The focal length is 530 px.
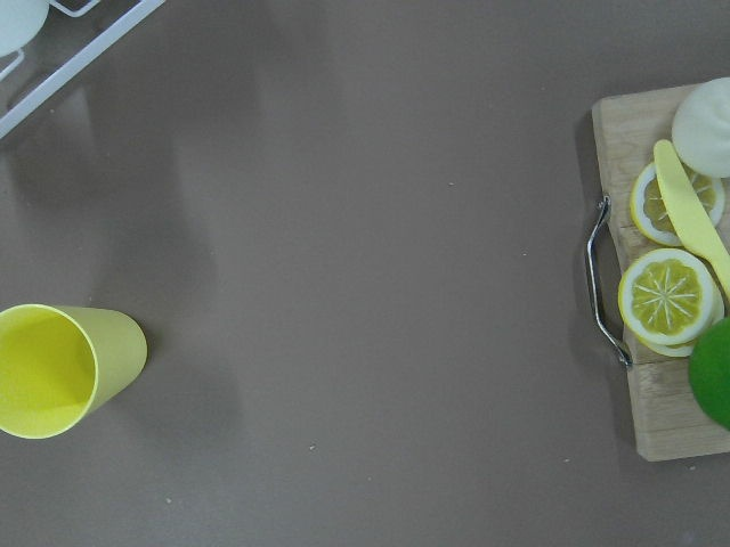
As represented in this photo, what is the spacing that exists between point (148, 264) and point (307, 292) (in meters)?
0.114

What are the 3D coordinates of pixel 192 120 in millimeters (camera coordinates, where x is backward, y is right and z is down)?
(-371, -121, -110)

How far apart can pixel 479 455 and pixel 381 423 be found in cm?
7.0

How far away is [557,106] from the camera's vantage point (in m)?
0.358

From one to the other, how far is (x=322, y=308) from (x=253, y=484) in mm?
133

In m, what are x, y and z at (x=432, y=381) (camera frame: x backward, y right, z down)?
(-0.364, 0.046, 0.072)

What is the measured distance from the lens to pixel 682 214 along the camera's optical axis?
330mm

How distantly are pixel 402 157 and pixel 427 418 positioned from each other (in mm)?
180

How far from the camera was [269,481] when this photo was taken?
37.1cm

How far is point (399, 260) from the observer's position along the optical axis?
0.365 metres

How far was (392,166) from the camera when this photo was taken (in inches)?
14.35

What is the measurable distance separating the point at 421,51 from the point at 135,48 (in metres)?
0.201

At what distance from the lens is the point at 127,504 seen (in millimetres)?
376

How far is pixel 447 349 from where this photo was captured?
1.193 feet

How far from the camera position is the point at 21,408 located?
31.5 centimetres

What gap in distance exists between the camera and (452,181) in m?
0.362

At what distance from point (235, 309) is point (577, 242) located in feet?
0.784

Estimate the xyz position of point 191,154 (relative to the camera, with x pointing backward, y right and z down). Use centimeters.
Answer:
(-37.2, -12.2, -8.6)
